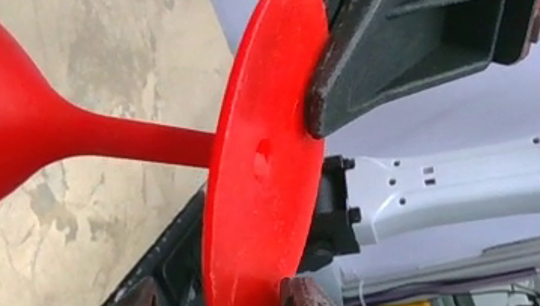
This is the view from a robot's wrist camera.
(1) How much distance separates the camera from the spot at pixel (312, 253), in inches?
Solution: 20.6
(2) From where this photo was taken, how far away is the spot at pixel (337, 6), in inches?
Solution: 6.2
(3) How far is the spot at pixel (148, 148) from where the picture was taken, in inches?
Solution: 5.4
(4) Give me the depth of the spot at pixel (539, 165). (in inches)
Solution: 19.6
(5) Would the spot at pixel (27, 293) be more than 6.7 inches from the camera in this shot?
Solution: yes
(6) Work out how far the spot at pixel (539, 165) is from the spot at pixel (427, 168). (in inches)
Solution: 3.3
